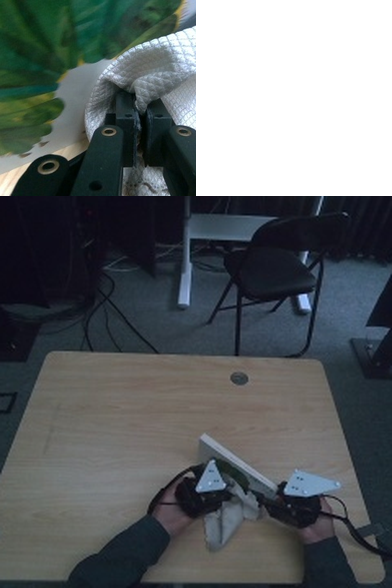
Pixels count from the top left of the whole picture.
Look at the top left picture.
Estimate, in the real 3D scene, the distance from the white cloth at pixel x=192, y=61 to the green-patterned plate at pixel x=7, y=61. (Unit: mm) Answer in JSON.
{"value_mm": 70}

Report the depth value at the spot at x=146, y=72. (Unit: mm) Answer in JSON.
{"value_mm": 80}

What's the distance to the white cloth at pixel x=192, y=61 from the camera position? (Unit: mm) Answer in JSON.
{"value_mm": 68}

